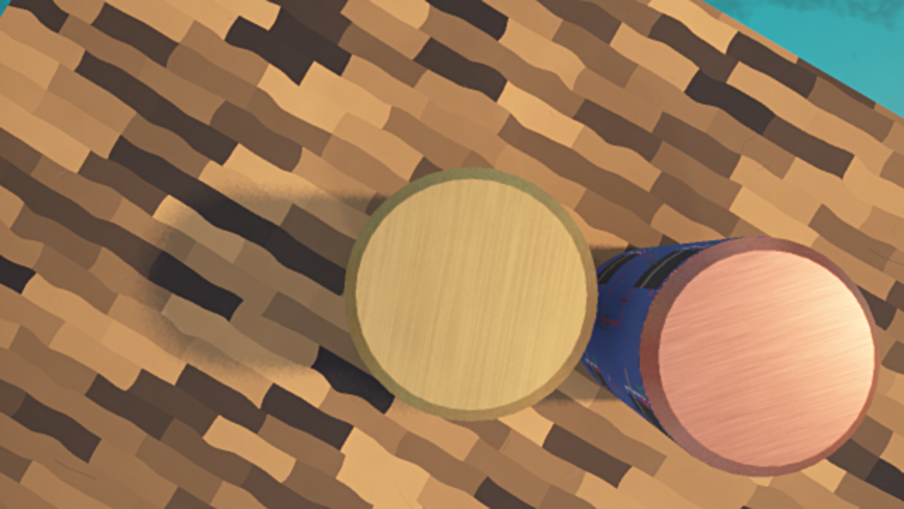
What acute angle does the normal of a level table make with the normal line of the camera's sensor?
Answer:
1 deg
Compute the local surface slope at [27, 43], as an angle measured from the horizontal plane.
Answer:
0 deg
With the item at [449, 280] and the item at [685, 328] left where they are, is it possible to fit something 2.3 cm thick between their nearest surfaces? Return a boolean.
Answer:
false
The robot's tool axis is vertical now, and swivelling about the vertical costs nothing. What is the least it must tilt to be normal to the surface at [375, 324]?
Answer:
0 deg
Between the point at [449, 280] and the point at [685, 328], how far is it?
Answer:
6.6 cm
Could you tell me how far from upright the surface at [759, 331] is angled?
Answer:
90 deg
